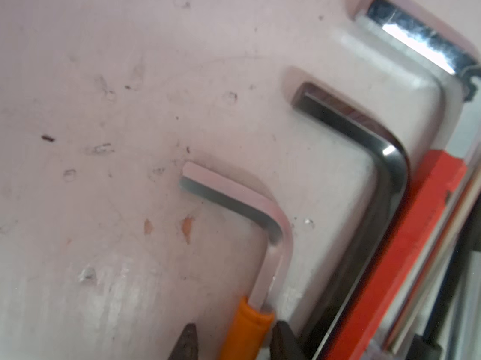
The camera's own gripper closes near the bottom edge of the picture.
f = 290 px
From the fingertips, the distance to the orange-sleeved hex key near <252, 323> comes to 1.0 cm.
